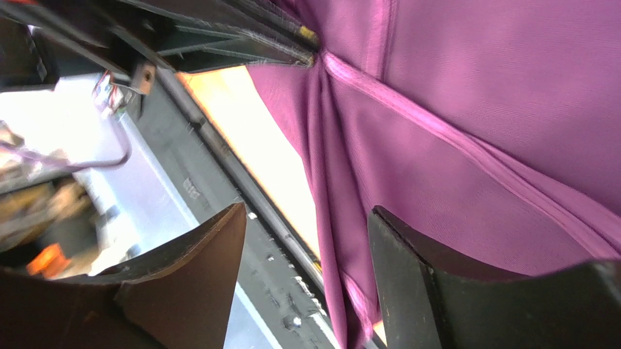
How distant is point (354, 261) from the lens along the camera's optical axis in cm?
18.3

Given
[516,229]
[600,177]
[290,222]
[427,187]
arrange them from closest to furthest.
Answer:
[600,177] → [516,229] → [427,187] → [290,222]

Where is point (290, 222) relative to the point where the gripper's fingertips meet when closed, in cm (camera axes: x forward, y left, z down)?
(11.2, 1.3, 2.4)

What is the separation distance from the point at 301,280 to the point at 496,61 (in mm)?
222

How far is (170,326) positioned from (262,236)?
228 millimetres

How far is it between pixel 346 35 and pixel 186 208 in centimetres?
31.4

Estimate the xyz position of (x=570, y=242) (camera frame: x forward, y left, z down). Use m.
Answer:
(0.126, -0.108, 0.028)

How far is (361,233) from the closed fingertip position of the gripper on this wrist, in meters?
0.049

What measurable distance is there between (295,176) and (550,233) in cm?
15.5

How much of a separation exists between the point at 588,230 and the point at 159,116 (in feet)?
1.260

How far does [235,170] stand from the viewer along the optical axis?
0.309 meters

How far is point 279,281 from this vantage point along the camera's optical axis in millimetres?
300

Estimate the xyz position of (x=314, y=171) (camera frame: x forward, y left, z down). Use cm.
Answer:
(18.5, -0.4, -0.1)

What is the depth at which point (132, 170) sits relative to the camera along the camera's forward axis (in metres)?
0.521

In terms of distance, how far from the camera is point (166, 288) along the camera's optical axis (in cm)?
6.8

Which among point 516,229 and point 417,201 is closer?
point 516,229

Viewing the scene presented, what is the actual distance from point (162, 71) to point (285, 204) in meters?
0.211

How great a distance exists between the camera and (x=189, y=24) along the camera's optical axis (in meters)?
0.149

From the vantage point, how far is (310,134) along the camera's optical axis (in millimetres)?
185

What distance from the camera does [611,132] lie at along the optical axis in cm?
10.7

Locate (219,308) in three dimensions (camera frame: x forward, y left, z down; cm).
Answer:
(10.6, 3.0, 4.6)

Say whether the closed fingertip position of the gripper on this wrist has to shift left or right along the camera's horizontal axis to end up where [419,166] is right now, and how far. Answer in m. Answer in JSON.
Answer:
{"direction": "right", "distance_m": 0.059}

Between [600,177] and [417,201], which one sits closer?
[600,177]

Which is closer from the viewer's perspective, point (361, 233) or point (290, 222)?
point (361, 233)

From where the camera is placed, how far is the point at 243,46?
0.160 meters

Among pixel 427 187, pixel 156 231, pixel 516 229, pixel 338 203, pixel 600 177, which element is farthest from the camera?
pixel 156 231

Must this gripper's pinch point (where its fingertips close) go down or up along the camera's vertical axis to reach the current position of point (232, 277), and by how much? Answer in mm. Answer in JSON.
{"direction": "down", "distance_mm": 24}
